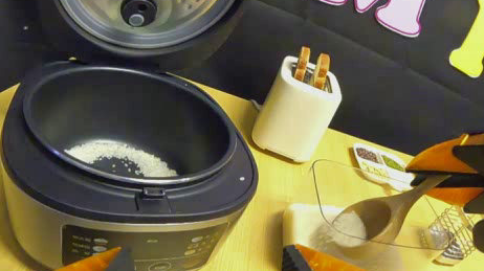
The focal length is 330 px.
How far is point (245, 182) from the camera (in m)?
0.277
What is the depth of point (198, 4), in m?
0.375
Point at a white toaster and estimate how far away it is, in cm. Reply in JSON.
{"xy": [295, 114], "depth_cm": 57.9}
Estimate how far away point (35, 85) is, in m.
0.286
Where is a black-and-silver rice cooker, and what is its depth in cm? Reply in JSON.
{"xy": [126, 178], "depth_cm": 22.3}
